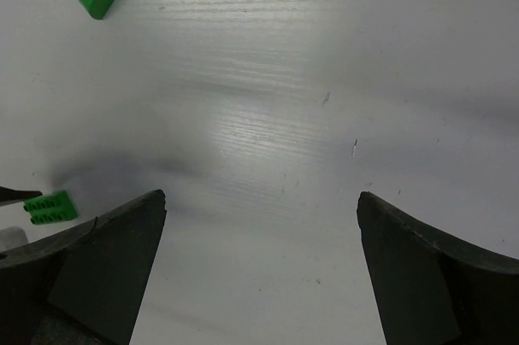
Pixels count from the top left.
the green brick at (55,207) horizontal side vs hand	left
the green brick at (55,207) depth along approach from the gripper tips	10 centimetres
